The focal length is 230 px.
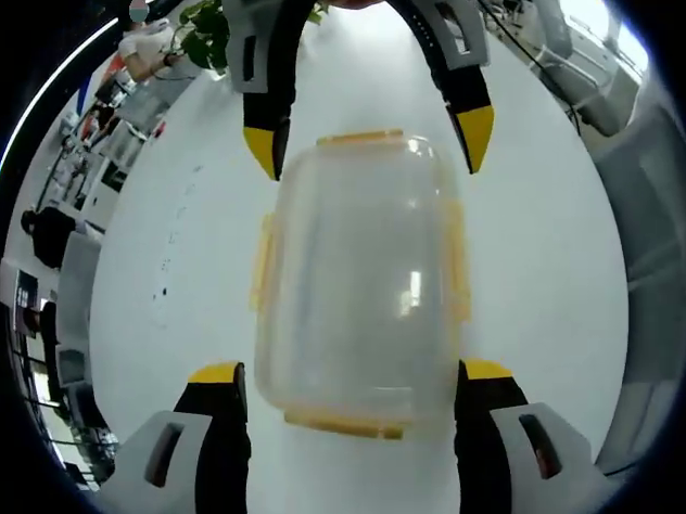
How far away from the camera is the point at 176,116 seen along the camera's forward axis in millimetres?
519

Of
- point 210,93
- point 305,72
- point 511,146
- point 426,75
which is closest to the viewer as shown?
point 511,146

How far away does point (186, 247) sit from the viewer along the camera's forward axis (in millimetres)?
266

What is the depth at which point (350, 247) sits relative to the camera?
0.656ft

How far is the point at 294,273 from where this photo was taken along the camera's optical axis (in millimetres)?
207

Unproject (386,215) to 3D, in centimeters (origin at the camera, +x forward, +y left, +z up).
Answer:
(19.9, -3.9, 3.7)

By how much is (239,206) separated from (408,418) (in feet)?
0.919

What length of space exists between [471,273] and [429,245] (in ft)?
0.140

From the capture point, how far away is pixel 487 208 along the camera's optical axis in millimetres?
175

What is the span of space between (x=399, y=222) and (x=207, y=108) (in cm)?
57.2

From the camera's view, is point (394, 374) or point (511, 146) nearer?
point (394, 374)

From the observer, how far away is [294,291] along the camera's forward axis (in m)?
0.202

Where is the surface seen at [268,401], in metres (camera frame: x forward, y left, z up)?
(0.176, 0.070, -0.134)

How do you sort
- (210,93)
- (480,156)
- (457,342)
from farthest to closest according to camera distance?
(210,93) > (457,342) > (480,156)

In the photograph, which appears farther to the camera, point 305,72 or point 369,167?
point 305,72

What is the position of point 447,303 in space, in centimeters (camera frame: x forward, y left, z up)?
(16.4, -8.1, -3.6)

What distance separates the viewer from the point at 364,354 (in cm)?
16.9

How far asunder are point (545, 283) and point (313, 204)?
0.764ft

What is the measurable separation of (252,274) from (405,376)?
6.68 inches

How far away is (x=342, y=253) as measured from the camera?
0.200 meters

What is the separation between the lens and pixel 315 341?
0.601 ft

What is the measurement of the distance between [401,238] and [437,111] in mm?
178
